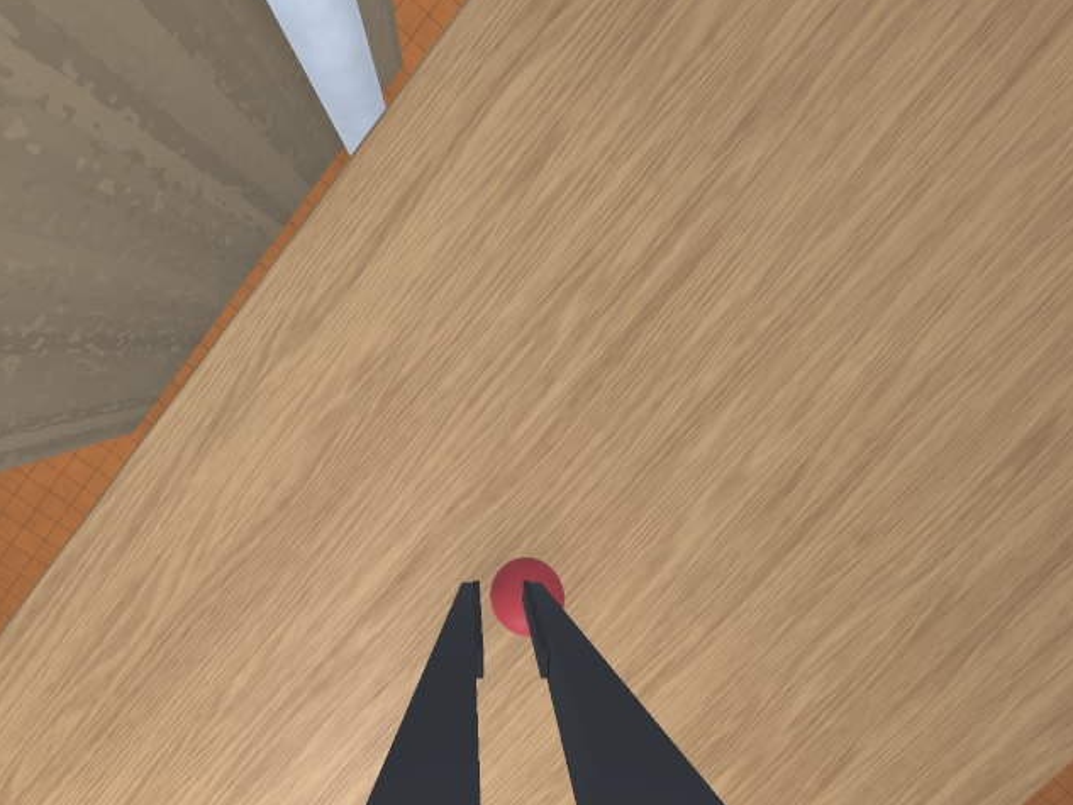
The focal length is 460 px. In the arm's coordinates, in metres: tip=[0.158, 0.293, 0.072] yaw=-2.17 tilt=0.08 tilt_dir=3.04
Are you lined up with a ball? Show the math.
Ball: at (511, 590)
Where the gripper would land: (476, 471)
Gap right in the picture ≈ 0.016 m
Gap up in the picture ≈ -0.053 m
Picture right, in the arm's axes = (cos(yaw), sin(yaw)) = (cos(-2.17), sin(-2.17)) = (-0.564, -0.826)
Picture up, in the arm's axes = (-sin(yaw), cos(yaw)) = (0.826, -0.564)
Move = gap right * picture right + gap up * picture up = 0.016 * (-0.564, -0.826) + (-0.053) * (0.826, -0.564) = (-0.053, 0.017) m
Target = tip + move = (0.158, 0.293) + (-0.053, 0.017) = (0.105, 0.310) m
Length of the move = sqrt((-0.053)^2 + 0.017^2) = 0.056 m
Lined up (within 0.02 m)? 0.056 >= 0.02, so no
